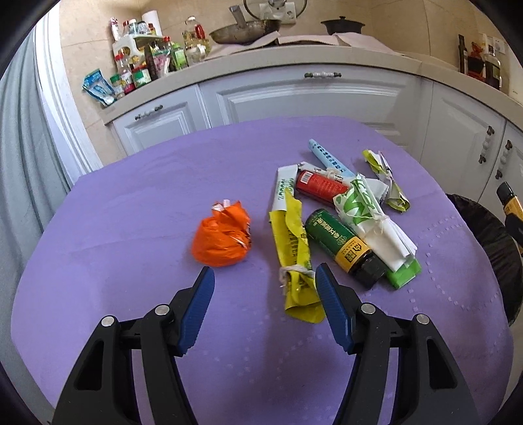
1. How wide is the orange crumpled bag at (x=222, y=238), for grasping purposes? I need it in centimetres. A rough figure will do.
The orange crumpled bag at (x=222, y=238): about 4 cm.
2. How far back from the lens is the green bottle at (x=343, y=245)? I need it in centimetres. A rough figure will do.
13 cm from the camera.
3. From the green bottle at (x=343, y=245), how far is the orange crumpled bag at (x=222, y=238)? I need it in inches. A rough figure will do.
Around 3 in, point to point.
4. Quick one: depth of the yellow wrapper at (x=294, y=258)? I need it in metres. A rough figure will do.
Somewhere near 0.13 m.
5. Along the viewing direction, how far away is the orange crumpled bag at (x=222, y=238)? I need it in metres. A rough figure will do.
About 0.13 m from the camera.
